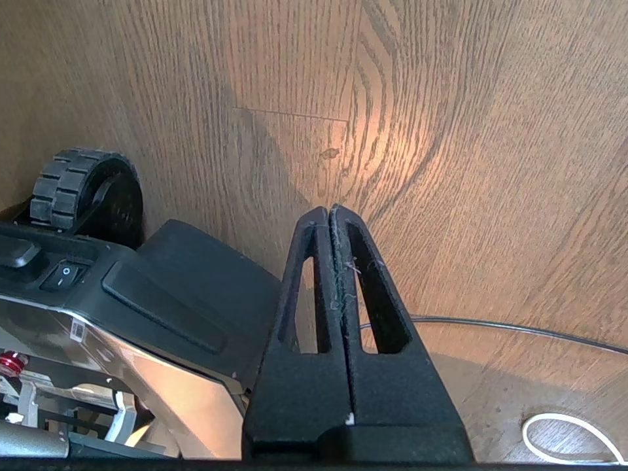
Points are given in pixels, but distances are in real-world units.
[request] How far is the point at (x=555, y=324) from the point at (x=263, y=173)?
[reply] Roughly 41.3 cm
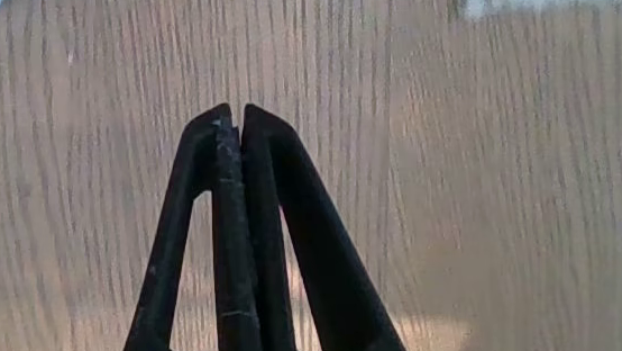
[request] How far is the point at (x=543, y=91) from the point at (x=542, y=189)?
[reply] Roughly 5.1 cm
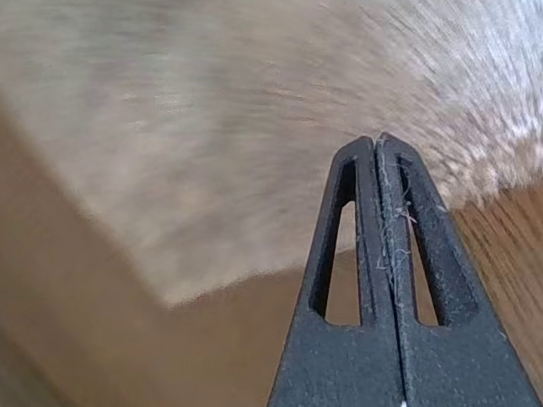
[request] How far is the point at (x=324, y=150) from the point at (x=6, y=164)?
[reply] Roughly 30.4 cm
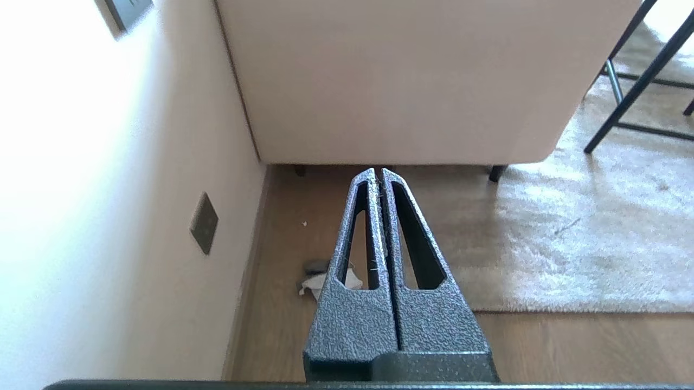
[request] How far is the point at (x=97, y=78) from the point at (x=640, y=158)?
[reply] Roughly 157.6 cm
